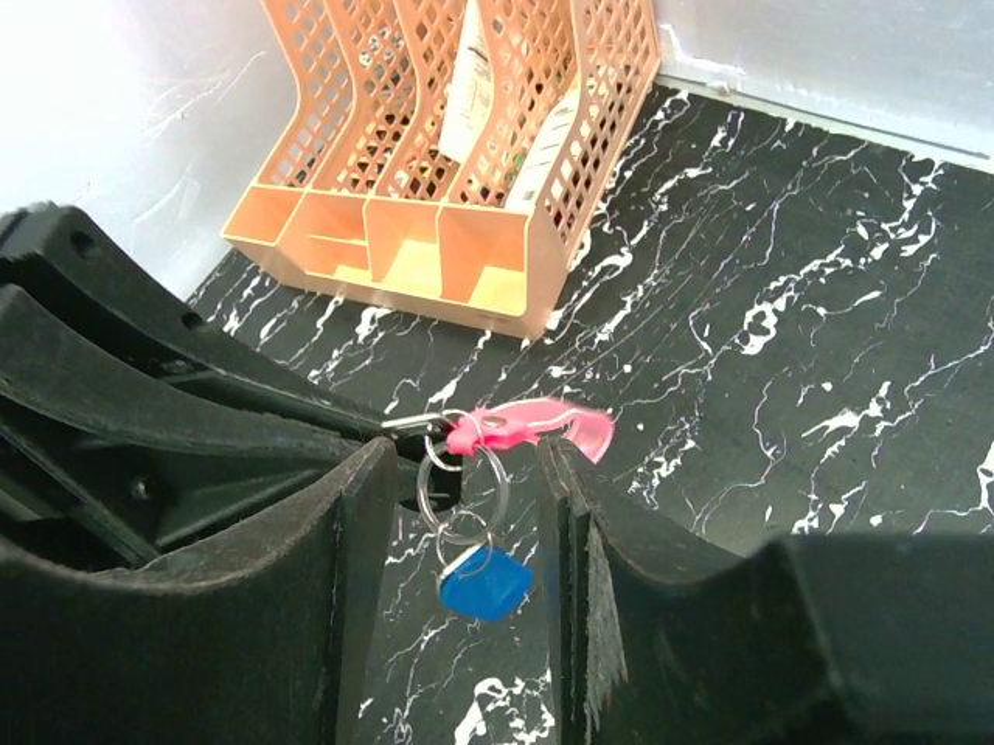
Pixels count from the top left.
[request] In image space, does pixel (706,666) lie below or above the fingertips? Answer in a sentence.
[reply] Pixel (706,666) appears below the fingertips in the camera image.
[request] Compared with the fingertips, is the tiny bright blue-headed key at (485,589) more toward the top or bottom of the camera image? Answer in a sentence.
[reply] The tiny bright blue-headed key at (485,589) is closer to the bottom edge than the fingertips.
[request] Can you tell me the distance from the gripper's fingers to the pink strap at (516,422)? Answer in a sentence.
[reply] The distance separating the pink strap at (516,422) from the fingertips is 1.5 in.
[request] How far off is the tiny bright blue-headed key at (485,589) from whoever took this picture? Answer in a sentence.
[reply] The camera's distance to the tiny bright blue-headed key at (485,589) comes out to 6.8 in.
